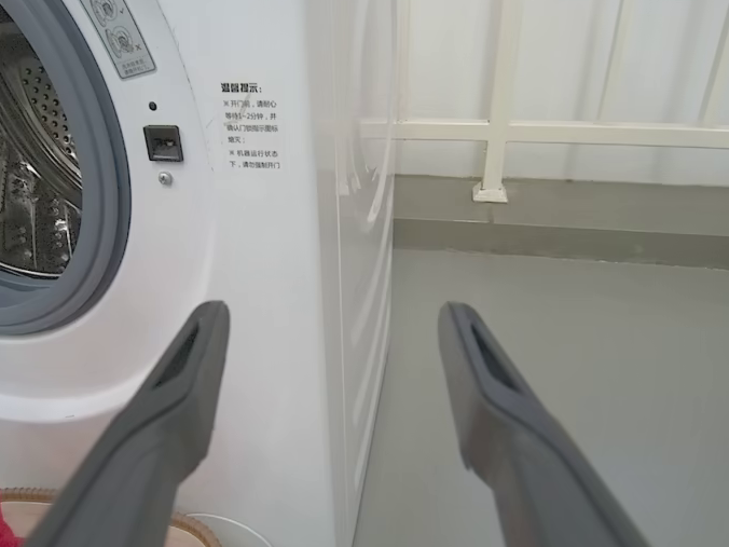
Q1. Compute the depth of pixel (412,515) in camera coordinates.
A1. The camera is 582 millimeters from pixel (412,515).

Q2. Compute the depth of pixel (303,501) in camera coordinates.
A2. The camera is 407 millimeters from pixel (303,501).

Q3. Compute the depth of pixel (451,52) in camera coordinates.
A3. The camera is 972 millimeters from pixel (451,52).

Q4. Compute the depth of pixel (91,55) in camera coordinates.
A4. The camera is 267 millimeters from pixel (91,55).

Q5. Compute the depth of pixel (396,489) in camera coordinates.
A5. The camera is 607 millimeters from pixel (396,489).

